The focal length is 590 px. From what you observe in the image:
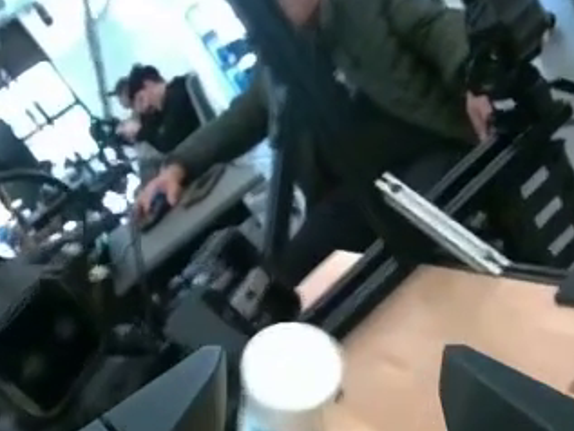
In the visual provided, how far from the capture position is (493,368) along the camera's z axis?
92 mm

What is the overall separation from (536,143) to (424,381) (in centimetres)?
35.9

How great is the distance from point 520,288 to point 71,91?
4.38m

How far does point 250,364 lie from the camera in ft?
0.42

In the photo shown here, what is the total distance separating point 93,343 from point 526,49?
0.62 metres

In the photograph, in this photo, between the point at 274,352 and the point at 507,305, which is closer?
the point at 274,352

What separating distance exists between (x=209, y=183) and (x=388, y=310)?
2.759 feet

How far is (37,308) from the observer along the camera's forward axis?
0.22 meters

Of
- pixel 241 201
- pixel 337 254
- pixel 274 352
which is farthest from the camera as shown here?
pixel 241 201

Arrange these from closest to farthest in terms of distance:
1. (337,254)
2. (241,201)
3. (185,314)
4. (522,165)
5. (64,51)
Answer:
(185,314), (522,165), (337,254), (241,201), (64,51)

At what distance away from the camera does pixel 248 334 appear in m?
0.24

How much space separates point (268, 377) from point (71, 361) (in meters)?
0.13

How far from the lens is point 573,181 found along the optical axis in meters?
0.71

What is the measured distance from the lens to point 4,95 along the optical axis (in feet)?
13.76

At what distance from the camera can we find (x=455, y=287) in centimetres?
56.3

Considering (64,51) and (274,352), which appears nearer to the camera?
(274,352)

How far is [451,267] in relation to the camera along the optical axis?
0.60 meters

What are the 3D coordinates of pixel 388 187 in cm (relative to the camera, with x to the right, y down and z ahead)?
(10.3, -2.8, 60.7)

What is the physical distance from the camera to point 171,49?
13.964 feet

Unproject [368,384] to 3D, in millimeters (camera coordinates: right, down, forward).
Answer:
(72, 151, 513)

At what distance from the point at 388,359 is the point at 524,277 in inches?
5.47

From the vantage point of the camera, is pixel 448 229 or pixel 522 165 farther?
pixel 522 165

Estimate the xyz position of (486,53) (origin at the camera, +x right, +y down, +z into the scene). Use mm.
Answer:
(229, -185, 693)
